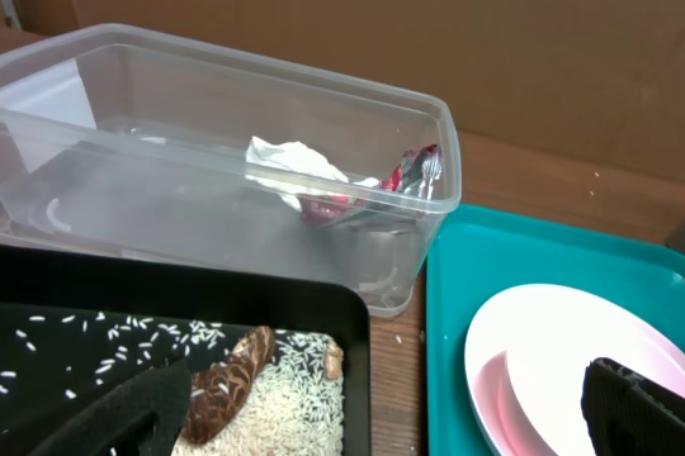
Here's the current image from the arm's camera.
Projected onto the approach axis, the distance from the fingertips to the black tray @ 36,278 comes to 13.0 centimeters.
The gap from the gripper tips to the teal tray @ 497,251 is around 31.7 centimeters.
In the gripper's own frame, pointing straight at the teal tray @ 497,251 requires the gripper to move down.
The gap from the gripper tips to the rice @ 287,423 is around 15.9 centimeters.
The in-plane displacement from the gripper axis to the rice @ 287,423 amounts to 5.5 centimeters left and 12.3 centimeters down.
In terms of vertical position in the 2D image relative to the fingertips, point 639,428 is further down.
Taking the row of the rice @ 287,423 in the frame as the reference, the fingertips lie above it.
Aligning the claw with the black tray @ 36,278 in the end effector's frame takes 20.6 centimeters left and 5.9 centimeters down.
